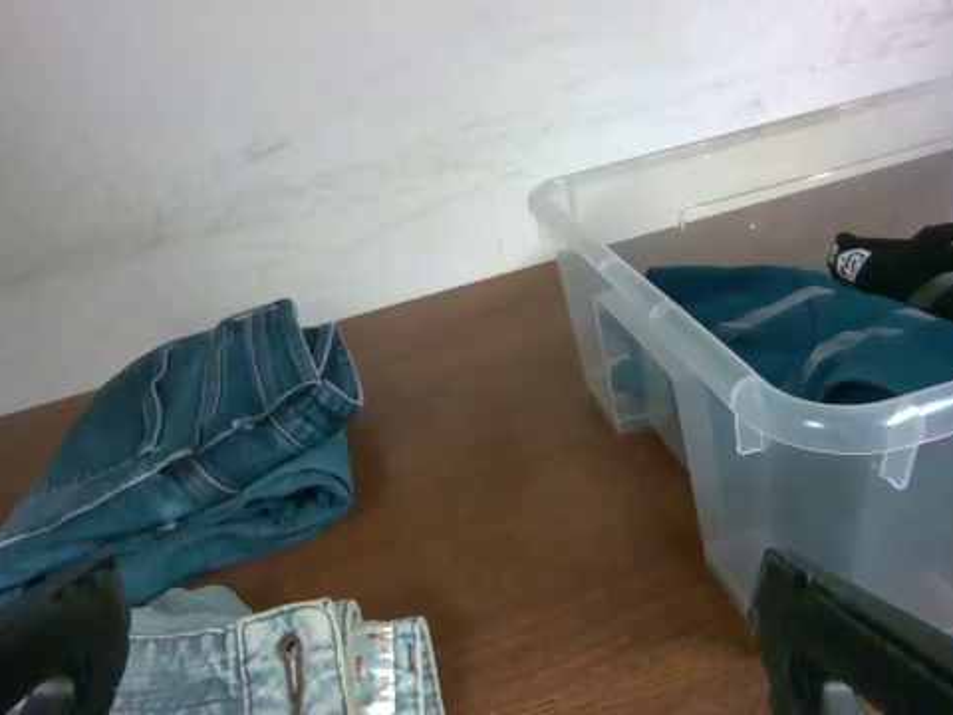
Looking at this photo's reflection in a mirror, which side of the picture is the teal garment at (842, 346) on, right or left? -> left
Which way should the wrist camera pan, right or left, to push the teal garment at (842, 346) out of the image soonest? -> left
